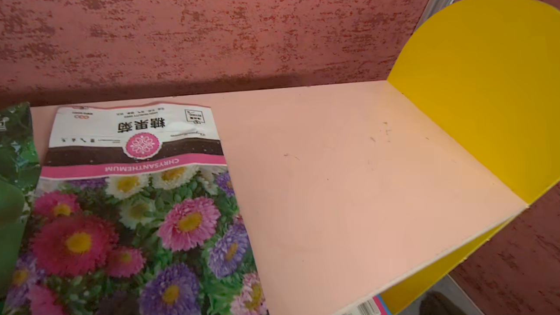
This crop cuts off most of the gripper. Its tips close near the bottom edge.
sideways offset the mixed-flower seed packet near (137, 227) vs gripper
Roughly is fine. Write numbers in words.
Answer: left: eight centimetres
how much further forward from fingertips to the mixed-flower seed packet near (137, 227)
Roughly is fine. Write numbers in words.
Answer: six centimetres
